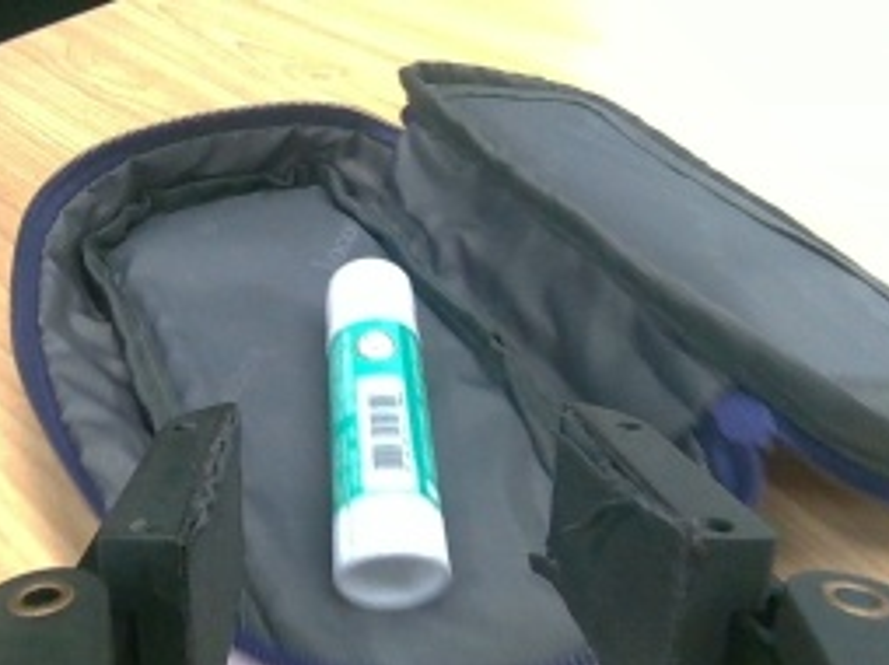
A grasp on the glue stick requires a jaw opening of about 2.3 cm.
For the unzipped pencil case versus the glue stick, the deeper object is the unzipped pencil case.
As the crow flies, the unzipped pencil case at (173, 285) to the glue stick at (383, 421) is 10.4 cm.
